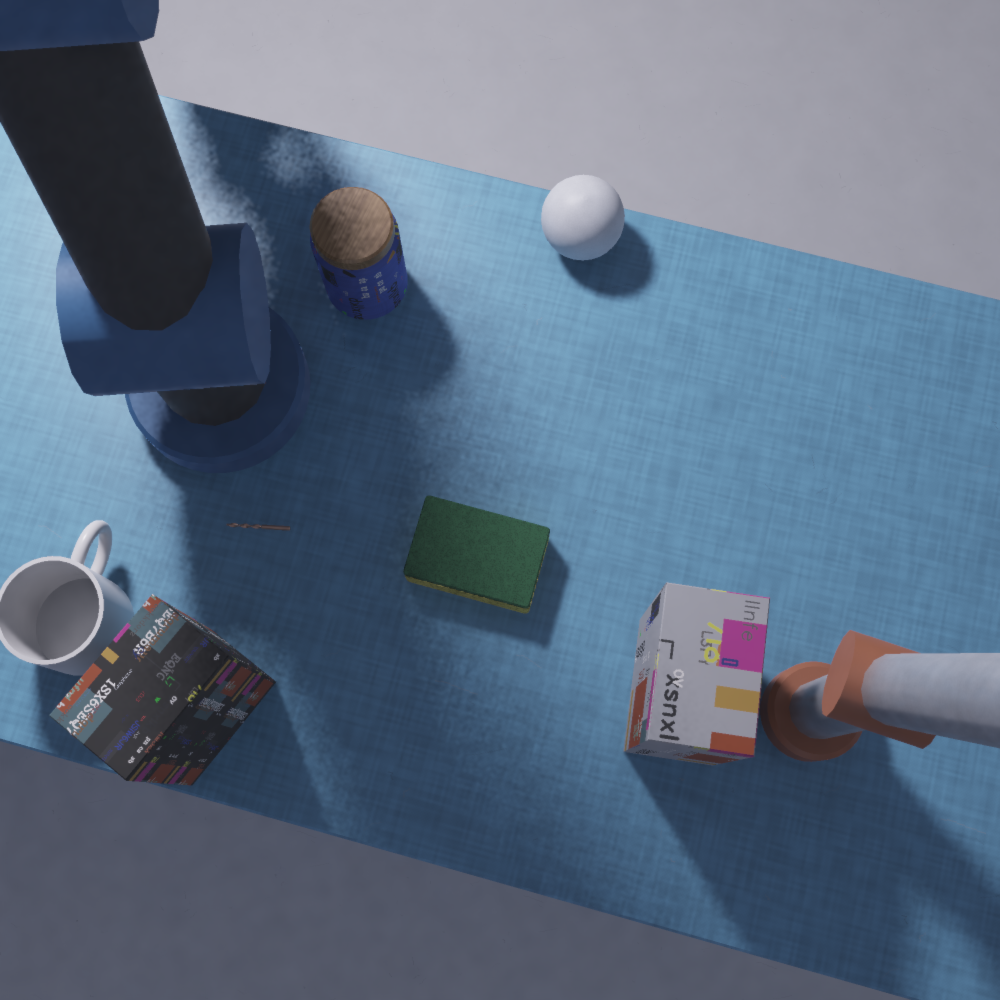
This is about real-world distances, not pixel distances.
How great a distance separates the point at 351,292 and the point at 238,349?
0.568 ft

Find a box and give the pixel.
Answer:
[698, 676]

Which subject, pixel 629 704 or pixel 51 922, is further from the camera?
pixel 51 922

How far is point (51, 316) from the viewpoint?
1.004 m

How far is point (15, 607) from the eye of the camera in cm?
89.8

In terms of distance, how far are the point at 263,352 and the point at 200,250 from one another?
104 mm

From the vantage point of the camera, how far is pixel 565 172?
1.764 m

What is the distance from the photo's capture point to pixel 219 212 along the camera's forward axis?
1.025 metres

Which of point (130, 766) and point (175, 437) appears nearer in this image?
point (130, 766)

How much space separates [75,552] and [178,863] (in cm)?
77.6

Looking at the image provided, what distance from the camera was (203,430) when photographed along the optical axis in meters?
0.943

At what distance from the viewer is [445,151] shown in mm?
1773

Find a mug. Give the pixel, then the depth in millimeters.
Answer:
[64,607], 941 millimeters

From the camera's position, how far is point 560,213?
3.146 ft

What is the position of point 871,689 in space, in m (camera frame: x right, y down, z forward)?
(0.206, 0.105, 0.683)

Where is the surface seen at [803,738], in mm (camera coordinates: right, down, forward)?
(218, 171, 885)

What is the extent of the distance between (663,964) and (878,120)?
1201 millimetres

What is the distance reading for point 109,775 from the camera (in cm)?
156.3

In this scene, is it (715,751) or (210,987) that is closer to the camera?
(715,751)
